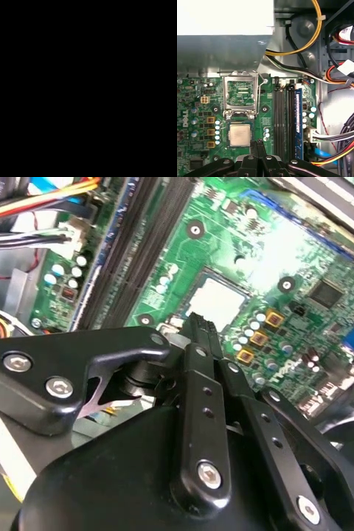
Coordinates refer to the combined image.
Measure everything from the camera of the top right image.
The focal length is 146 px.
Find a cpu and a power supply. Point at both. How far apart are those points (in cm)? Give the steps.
Cpu: pixel (240, 134), depth ≈ 21.9 cm
Power supply: pixel (201, 44), depth ≈ 10.3 cm
Difference across the image ≈ 10.1 cm
Depth difference = 21.9 - 10.3 = 11.6 cm
Straight-line distance = √(difference across the image² + depth difference²) = √(10.1² + 11.6²) = 15.4 cm
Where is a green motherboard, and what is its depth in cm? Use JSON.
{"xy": [186, 95], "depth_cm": 22.4}
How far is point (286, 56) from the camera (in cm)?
23.9
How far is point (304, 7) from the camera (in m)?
0.23
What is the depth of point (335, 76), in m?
0.20
